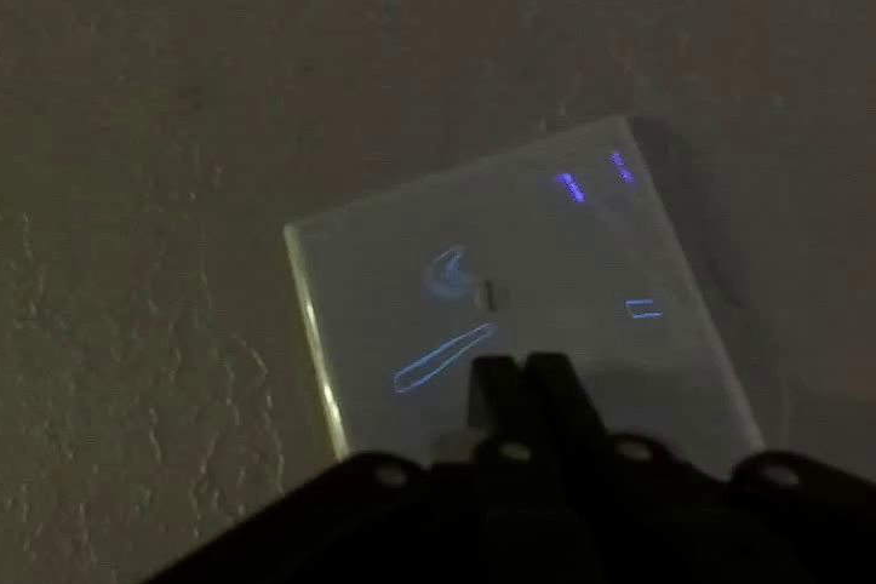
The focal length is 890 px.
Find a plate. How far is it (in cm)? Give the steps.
Position in the image: (557, 265)
Opposite edges: (324, 402), (732, 274)
Apparent size = sqrt((732 - 324)^2 + (402 - 274)^2) = 428 px
Real size ≈ 8.8 cm
Distance = focal length * real size / apparent size = 890 * 8.8 / 428 = 18.3 cm
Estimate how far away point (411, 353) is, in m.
0.19
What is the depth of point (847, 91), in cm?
18.7
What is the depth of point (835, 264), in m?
0.18
